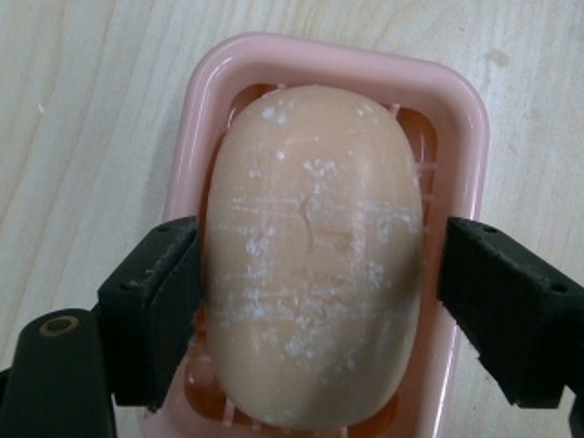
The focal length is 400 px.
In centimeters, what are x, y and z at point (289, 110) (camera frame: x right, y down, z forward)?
(-0.1, -2.4, 8.7)

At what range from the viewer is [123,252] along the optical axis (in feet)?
0.450

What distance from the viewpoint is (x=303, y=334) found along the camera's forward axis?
3.24 inches

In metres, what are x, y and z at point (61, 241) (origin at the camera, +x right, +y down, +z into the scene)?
(-0.081, 0.008, 0.136)

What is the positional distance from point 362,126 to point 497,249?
1.47 inches

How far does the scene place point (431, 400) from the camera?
10.9 cm

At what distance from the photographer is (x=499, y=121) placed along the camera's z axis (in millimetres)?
145

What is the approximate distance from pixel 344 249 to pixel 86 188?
101mm

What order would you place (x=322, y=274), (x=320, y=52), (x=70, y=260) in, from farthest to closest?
(x=70, y=260), (x=320, y=52), (x=322, y=274)

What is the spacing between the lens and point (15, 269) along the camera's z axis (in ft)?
0.444

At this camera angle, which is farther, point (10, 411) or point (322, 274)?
point (322, 274)

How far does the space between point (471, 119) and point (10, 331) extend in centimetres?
16.6

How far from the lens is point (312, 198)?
0.082m

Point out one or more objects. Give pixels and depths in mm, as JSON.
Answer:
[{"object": "pink plastic dish", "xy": [466, 137], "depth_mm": 115}, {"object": "peach oval soap bar", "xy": [314, 254], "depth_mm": 82}]

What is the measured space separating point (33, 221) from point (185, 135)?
0.229 ft

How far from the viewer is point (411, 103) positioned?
120 mm

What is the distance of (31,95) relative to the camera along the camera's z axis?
0.137 meters

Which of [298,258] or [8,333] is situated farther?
[8,333]
